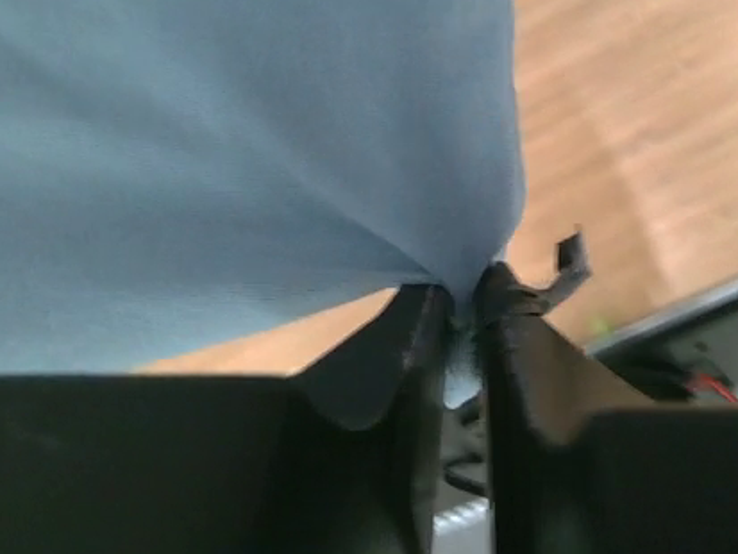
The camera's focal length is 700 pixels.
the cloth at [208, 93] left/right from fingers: 0.096 meters to the left
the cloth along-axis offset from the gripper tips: 0.109 meters
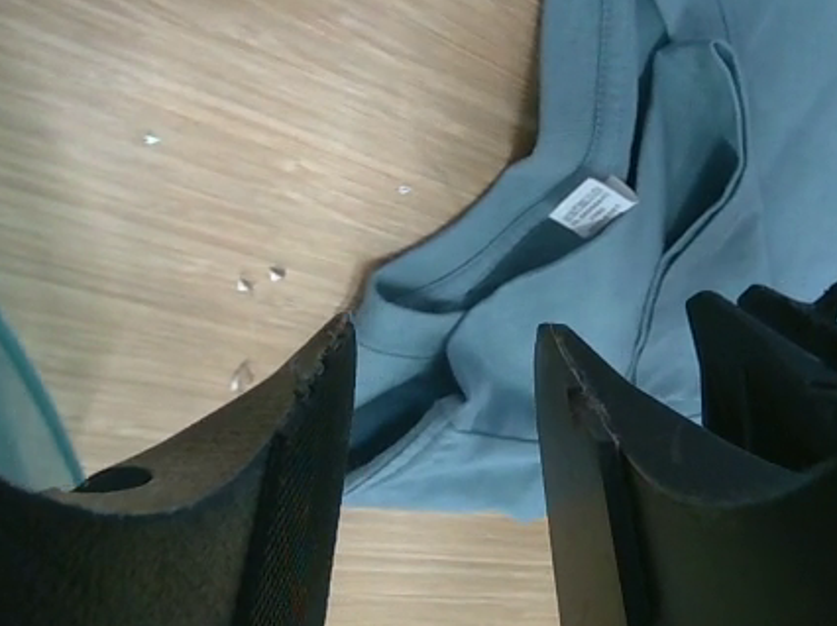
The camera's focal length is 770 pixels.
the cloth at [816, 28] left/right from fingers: 0.136 meters to the right
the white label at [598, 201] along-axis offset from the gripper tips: 0.095 meters
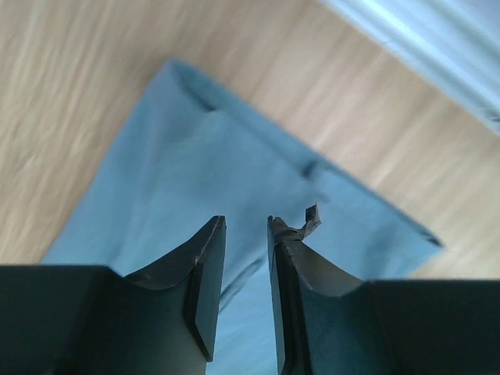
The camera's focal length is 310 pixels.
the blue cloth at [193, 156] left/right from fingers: 0.036 meters to the left
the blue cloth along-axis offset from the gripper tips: 0.066 meters
